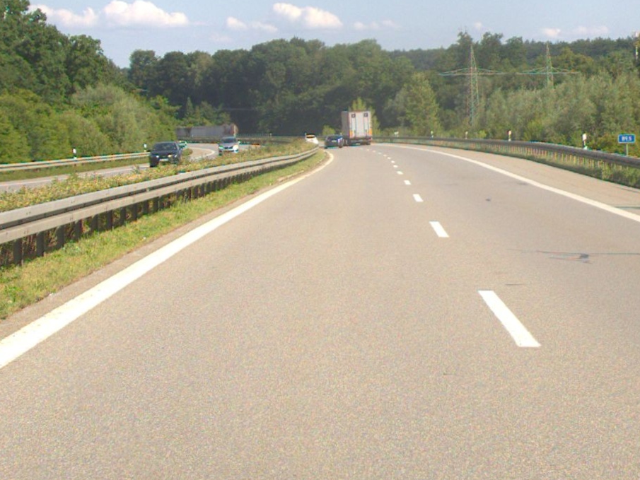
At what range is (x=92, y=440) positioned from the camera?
38.9 ft

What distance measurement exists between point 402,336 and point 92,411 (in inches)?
202

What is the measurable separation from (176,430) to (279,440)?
661 mm

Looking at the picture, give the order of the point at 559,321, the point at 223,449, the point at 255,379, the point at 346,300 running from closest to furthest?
the point at 223,449 < the point at 255,379 < the point at 559,321 < the point at 346,300

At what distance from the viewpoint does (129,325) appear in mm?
18822

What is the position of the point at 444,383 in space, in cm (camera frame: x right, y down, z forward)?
(75, 86, 1465)

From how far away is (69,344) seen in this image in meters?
17.2

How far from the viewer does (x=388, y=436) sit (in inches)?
478

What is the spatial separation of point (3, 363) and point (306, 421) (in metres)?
3.71

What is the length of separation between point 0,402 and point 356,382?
231cm

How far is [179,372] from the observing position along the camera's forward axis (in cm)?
1527

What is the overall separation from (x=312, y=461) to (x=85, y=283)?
12.9 metres

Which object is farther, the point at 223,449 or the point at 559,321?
the point at 559,321

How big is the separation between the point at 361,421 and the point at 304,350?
4.05 meters

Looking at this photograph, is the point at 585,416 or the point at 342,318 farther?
the point at 342,318

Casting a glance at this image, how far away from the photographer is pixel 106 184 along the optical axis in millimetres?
31841

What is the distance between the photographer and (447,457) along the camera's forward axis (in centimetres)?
1140

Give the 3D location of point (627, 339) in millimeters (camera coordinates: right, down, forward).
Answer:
(2262, 727, 17800)

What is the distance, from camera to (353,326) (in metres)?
18.8

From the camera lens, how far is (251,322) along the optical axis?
62.7 ft

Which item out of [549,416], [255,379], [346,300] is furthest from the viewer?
[346,300]

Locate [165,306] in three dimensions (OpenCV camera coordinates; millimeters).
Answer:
(-1319, 563, 20795)

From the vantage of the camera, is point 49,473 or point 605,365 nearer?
point 49,473
